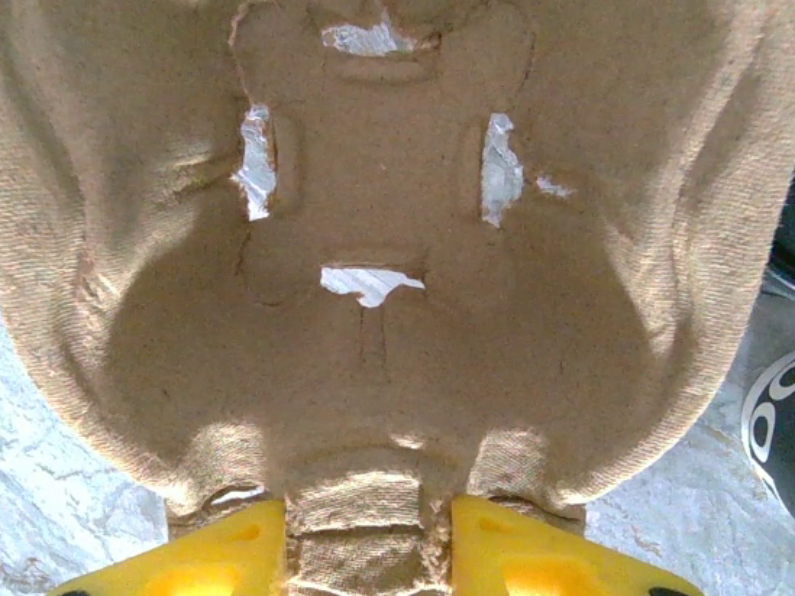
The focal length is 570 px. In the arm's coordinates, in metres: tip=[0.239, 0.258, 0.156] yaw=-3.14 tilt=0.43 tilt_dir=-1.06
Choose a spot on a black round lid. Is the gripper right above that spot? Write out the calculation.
Black round lid: at (788, 417)
Spot straight below the gripper: (368, 529)
Gap right in the picture ≈ 0.110 m
Gap up in the picture ≈ -0.004 m
Picture right, in the arm's axes = (cos(yaw), sin(yaw)) = (cos(-3.14), sin(-3.14)) = (-1.000, -0.002)
Picture up, in the arm's axes = (-sin(yaw), cos(yaw)) = (0.002, -1.000)
Move = gap right × picture right + gap up × picture up = 0.110 × (-1.000, -0.002) + (-0.004) × (0.002, -1.000) = (-0.110, 0.004) m
Target = tip + move = (0.239, 0.258) + (-0.110, 0.004) = (0.129, 0.262) m
Distance to move = √((-0.110)² + 0.004²) = 0.110 m
Lined up (within 0.02 m)? 0.110 ≥ 0.02, so no
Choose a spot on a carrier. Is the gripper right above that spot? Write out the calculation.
Carrier: at (361, 185)
Spot straight below the gripper: (368, 529)
Gap right in the picture ≈ -0.002 m
Gap up in the picture ≈ 0.058 m
Picture right, in the arm's axes = (cos(yaw), sin(yaw)) = (cos(-3.14), sin(-3.14)) = (-1.000, -0.002)
Picture up, in the arm's axes = (-sin(yaw), cos(yaw)) = (0.002, -1.000)
Move = gap right × picture right + gap up × picture up = -0.002 × (-1.000, -0.002) + 0.058 × (0.002, -1.000) = (0.002, -0.058) m
Target = tip + move = (0.239, 0.258) + (0.002, -0.058) = (0.241, 0.200) m
Distance to move = √(0.002² + (-0.058)²) = 0.058 m
Lined up (within 0.02 m)? 0.058 ≥ 0.02, so no
